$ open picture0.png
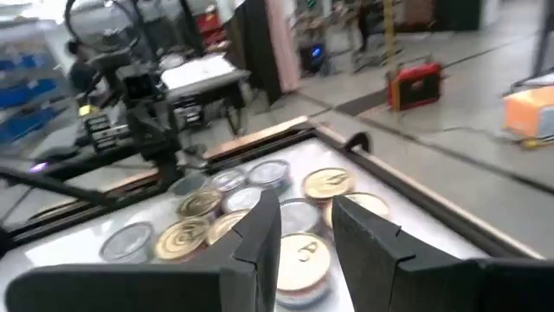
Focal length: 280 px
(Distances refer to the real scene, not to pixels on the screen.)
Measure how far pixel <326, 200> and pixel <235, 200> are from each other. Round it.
16 centimeters.

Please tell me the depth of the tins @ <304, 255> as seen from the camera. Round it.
35 centimeters.

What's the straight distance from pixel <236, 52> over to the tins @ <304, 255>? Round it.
368 centimeters.

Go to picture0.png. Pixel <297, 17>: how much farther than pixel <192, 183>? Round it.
420 centimeters.

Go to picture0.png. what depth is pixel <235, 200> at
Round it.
50 centimeters.

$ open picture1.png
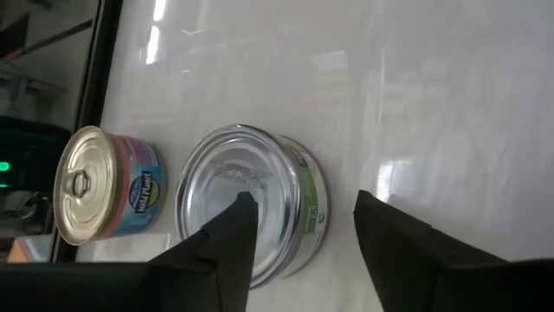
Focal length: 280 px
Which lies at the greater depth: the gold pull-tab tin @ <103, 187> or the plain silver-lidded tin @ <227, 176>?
The gold pull-tab tin.

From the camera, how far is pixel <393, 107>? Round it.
14 centimeters.

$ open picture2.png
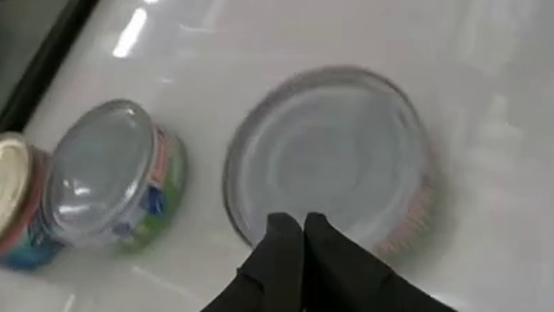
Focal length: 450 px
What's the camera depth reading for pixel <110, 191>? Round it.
23 centimeters.

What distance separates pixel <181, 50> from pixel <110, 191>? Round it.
12 centimeters.

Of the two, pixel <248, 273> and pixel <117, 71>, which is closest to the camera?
Pixel <248, 273>.

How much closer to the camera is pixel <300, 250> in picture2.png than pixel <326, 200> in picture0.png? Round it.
35 centimeters.

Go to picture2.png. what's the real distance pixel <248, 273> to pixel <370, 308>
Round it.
2 centimeters.

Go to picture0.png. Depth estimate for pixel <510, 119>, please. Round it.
203 centimeters.

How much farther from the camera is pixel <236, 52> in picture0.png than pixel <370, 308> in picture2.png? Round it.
359 centimeters.

